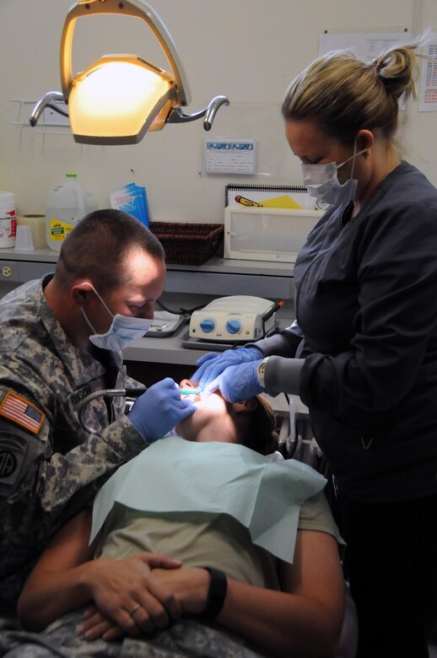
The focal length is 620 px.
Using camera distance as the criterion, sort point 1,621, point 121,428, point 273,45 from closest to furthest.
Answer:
point 1,621 < point 121,428 < point 273,45

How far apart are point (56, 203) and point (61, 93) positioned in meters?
1.74

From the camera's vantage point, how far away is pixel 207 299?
120 inches

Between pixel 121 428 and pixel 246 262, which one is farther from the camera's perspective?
pixel 246 262

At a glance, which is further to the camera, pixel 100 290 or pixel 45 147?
pixel 45 147

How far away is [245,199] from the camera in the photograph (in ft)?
9.62

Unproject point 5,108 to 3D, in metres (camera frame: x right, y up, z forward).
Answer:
(-1.06, 1.10, 3.08)

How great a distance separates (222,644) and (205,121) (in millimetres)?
1027

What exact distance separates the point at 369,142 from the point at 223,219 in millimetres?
1712

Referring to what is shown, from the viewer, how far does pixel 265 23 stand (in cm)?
275

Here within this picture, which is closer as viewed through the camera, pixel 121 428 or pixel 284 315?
pixel 121 428

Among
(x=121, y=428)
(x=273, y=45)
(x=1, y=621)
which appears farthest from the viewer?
(x=273, y=45)

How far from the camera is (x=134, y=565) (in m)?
1.19

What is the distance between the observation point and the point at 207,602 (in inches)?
45.1

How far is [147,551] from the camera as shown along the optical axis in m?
1.26

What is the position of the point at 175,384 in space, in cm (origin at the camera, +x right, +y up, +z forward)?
(-11, -14, 161)

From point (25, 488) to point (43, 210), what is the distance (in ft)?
7.14

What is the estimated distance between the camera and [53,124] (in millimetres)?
3035

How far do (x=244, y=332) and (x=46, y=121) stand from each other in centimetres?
151

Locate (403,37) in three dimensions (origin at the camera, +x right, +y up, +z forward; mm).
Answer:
(798, 1257, 2670)

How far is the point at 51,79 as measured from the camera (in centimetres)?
300

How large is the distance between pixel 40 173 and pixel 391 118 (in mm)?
2201

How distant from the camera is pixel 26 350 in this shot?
143 centimetres
